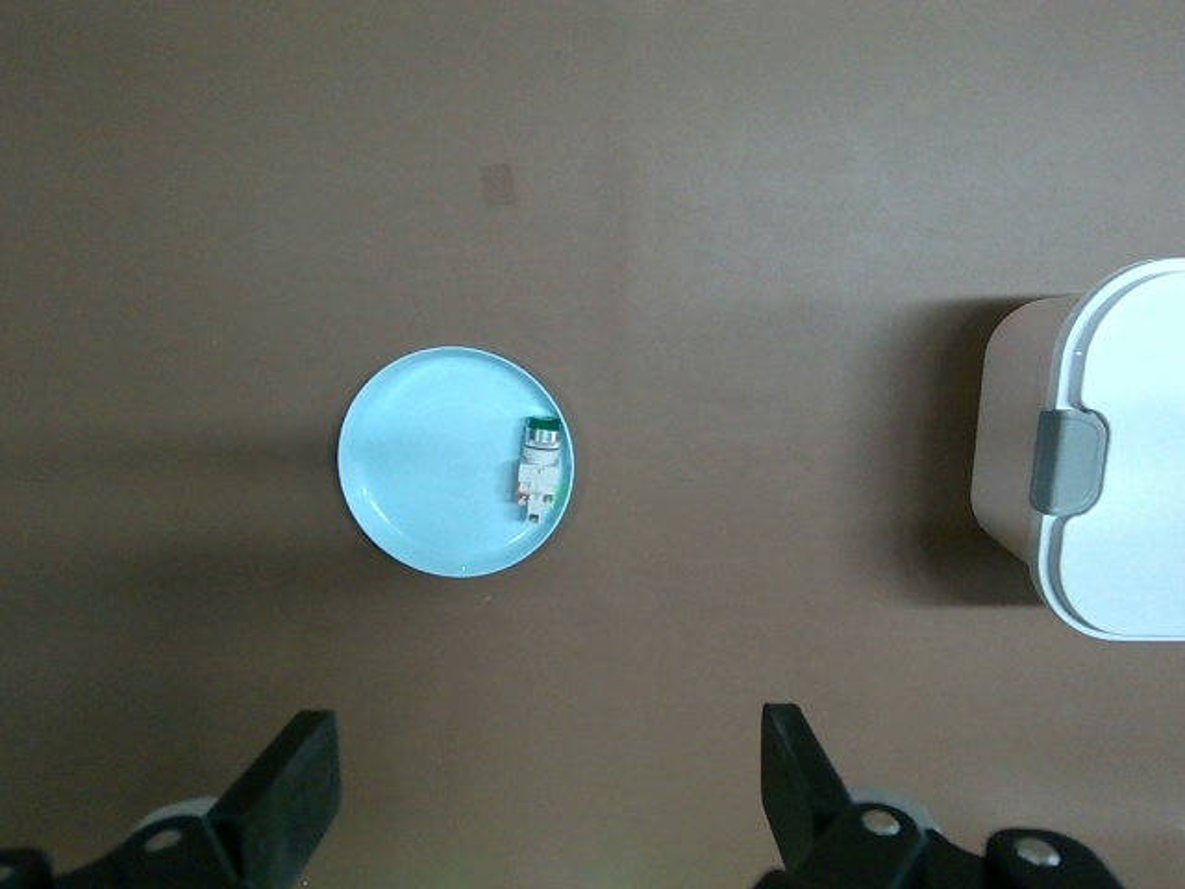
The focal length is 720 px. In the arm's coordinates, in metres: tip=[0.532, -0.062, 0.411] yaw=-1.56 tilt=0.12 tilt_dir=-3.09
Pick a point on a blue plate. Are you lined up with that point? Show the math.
Blue plate: pixel (430, 445)
Spot straight below the gripper: (582, 422)
Offset right in the picture: about -0.123 m
Offset up in the picture: about -0.016 m
Picture right, in the arm's axes = (cos(yaw), sin(yaw)) = (cos(-1.56), sin(-1.56)) = (0.011, -1.000)
Picture up, in the arm's axes = (-sin(yaw), cos(yaw)) = (1.000, 0.011)
Move = offset right * picture right + offset up * picture up = -0.123 * (0.011, -1.000) + (-0.016) * (1.000, 0.011) = (-0.017, 0.123) m
Goal = tip + move = (0.532, -0.062) + (-0.017, 0.123) = (0.515, 0.061) m
Length of the move = sqrt((-0.017)^2 + 0.123^2) = 0.124 m
Lined up (within 0.02 m)? 0.124 >= 0.02, so no
